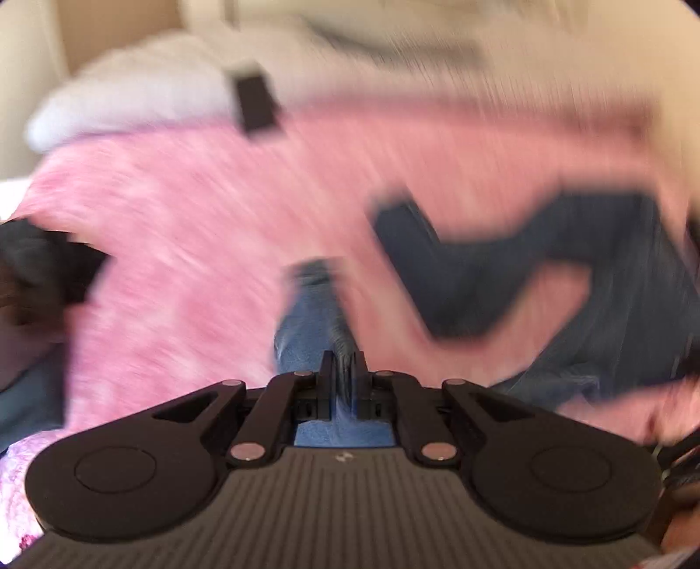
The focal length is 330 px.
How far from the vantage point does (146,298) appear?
0.349 m

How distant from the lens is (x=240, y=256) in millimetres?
397

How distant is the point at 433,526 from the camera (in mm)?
43

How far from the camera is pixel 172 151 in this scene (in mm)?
549

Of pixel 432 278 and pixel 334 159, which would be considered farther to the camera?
pixel 334 159

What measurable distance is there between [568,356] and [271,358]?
340 mm

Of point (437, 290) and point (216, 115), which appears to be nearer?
point (437, 290)

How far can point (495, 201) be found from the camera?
0.496 metres

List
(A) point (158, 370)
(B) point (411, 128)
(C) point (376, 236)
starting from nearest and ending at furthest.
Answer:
(A) point (158, 370) → (C) point (376, 236) → (B) point (411, 128)

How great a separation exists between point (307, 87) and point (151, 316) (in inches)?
20.24

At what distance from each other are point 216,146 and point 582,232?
27.54 inches

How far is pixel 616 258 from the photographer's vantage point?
430 mm

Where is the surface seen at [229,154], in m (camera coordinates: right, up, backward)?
(-0.222, 0.253, -0.541)

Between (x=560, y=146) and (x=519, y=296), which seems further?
(x=560, y=146)

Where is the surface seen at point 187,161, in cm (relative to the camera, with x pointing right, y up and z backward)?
(-30.4, 24.3, -52.9)

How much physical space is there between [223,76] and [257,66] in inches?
2.95

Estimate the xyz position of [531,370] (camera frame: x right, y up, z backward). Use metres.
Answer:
(0.202, -0.089, -0.313)

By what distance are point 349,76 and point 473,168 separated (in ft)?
1.039

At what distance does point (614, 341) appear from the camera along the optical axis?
1.072 feet

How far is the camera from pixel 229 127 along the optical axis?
1.942 feet

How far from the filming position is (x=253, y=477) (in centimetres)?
5.4

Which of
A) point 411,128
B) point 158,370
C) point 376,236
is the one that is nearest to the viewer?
point 158,370

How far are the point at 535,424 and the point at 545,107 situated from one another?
90.0cm
